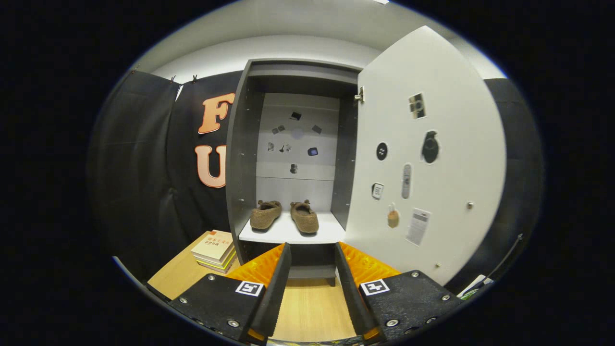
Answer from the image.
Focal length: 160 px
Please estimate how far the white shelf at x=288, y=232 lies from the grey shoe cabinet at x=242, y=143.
around 0.344 m
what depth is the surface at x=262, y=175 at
around 0.652 m
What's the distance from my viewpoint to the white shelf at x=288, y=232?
around 0.464 m
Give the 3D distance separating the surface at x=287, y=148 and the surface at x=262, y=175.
around 0.169 m
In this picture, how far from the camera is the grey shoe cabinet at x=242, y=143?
around 0.432 m
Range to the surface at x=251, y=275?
around 0.082 m
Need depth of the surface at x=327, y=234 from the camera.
around 0.473 m
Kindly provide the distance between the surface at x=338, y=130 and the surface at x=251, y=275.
around 0.668 m
